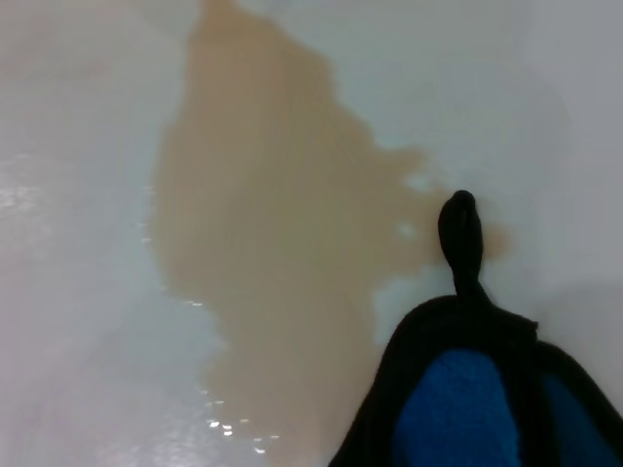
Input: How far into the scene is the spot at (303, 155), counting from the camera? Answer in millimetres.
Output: roughly 217 mm
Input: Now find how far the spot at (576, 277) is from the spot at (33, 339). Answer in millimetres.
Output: roughly 186 mm
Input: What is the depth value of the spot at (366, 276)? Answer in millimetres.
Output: roughly 202 mm
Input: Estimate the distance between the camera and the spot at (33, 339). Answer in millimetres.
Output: roughly 206 mm
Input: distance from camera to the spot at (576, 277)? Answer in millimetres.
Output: roughly 198 mm
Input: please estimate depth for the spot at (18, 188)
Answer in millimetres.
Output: roughly 222 mm
